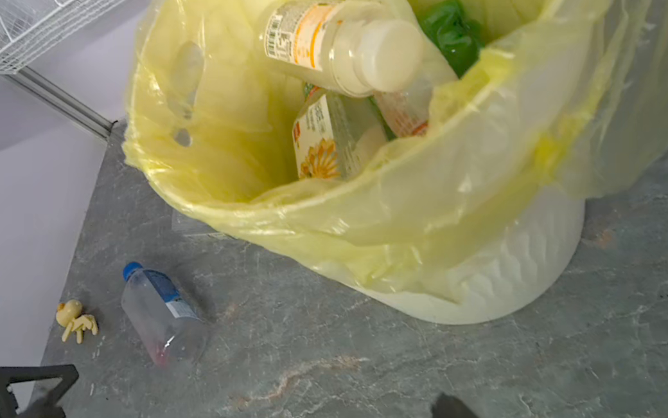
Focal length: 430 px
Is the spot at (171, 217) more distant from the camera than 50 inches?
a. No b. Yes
a
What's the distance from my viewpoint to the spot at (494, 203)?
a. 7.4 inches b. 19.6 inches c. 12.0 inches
a
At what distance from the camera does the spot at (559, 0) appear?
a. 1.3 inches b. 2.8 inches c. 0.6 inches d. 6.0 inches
d
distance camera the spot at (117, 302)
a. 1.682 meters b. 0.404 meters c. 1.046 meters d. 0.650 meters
d
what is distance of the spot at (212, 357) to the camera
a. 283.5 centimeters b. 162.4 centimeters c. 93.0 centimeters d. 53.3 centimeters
d
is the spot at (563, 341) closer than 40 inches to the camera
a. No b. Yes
b
